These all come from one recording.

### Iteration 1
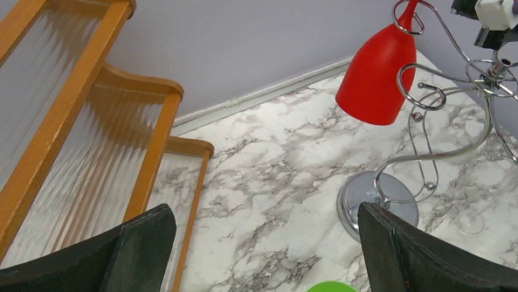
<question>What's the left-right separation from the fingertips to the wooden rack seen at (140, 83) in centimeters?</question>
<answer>19.0 to the left</answer>

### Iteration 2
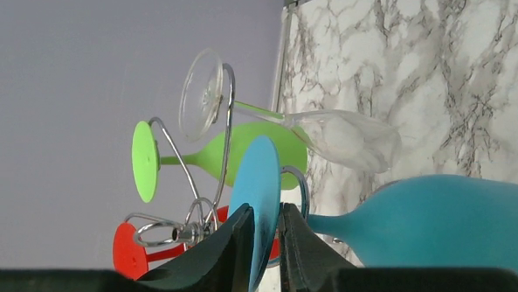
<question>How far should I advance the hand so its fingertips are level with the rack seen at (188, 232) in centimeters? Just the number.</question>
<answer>4.4</answer>
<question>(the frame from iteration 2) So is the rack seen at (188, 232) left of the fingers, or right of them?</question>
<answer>left</answer>
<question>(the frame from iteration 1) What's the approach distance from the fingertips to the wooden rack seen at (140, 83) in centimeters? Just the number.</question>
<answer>31.8</answer>
